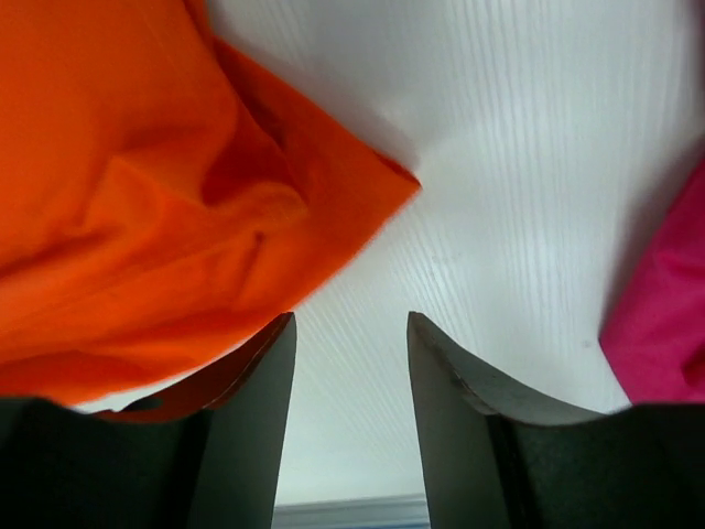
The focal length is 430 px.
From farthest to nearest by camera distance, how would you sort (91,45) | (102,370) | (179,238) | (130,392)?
(130,392)
(102,370)
(179,238)
(91,45)

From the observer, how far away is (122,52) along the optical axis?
15.1 centimetres

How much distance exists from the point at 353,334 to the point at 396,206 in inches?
3.92

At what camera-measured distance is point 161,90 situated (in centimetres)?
15.9

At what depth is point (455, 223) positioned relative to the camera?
199 millimetres

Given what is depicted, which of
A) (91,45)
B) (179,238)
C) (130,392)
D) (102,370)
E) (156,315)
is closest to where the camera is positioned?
(91,45)

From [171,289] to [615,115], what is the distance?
8.75 inches

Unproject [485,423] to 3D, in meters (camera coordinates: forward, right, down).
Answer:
(0.062, 0.019, 0.022)

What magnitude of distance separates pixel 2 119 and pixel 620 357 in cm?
32.0

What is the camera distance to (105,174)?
0.17m

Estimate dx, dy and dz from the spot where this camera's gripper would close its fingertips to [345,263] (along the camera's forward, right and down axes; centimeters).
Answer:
(5.2, -0.3, -2.1)

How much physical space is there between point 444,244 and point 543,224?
0.05 meters

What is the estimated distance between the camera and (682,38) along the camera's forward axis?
14.5 centimetres

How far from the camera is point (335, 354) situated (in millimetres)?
267

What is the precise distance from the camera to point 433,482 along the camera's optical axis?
0.340 ft

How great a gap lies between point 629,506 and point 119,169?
188mm

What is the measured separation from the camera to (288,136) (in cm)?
17.1

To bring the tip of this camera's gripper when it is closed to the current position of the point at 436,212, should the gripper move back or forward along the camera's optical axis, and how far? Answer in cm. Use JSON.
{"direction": "forward", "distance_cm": 4.6}

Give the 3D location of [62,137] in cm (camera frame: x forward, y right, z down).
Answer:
(17.5, -12.0, -5.5)

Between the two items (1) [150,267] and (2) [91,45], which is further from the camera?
(1) [150,267]

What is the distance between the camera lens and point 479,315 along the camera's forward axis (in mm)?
237

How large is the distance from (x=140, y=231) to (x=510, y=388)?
0.18 meters

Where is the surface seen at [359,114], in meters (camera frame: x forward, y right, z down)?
(0.169, 0.002, -0.062)

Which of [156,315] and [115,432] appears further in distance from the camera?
[156,315]

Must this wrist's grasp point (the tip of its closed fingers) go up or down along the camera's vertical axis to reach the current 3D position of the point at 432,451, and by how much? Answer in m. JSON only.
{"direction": "down", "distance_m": 0.027}

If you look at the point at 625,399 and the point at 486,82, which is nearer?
the point at 486,82

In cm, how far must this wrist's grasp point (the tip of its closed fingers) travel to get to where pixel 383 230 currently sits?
6.8
